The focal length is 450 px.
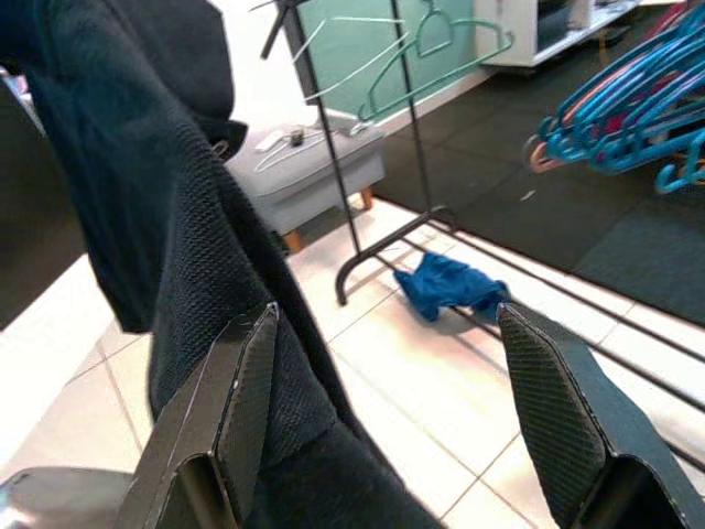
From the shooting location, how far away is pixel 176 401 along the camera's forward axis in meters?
0.08

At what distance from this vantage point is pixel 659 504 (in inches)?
2.50

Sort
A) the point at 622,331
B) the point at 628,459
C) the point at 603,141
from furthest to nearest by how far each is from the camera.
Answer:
the point at 622,331, the point at 603,141, the point at 628,459

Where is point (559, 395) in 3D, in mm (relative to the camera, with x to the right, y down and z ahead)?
(37, 25, 79)

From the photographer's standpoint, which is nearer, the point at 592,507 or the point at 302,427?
the point at 592,507

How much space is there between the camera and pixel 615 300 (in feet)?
3.47

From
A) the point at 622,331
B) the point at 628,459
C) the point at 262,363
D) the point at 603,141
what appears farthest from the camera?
the point at 622,331

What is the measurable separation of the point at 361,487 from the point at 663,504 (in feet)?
0.22

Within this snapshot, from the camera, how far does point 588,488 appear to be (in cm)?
6.9

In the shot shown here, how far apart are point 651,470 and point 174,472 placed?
69 mm

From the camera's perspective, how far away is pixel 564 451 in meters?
0.07

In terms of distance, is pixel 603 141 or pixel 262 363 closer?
pixel 262 363

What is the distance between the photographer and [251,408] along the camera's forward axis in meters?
0.08

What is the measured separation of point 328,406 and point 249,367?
0.132ft

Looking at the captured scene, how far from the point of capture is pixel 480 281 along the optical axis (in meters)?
1.07

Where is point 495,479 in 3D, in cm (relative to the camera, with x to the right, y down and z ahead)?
(28.5, 44.9, 89.3)

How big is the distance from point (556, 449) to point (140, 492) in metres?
0.07

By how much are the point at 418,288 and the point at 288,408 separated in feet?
3.38

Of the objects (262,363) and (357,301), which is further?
(357,301)

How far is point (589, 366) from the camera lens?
82mm

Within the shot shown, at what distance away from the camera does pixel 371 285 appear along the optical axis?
52.22 inches

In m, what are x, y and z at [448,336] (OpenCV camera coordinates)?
(0.238, 0.200, 1.115)

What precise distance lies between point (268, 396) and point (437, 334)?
3.533 ft
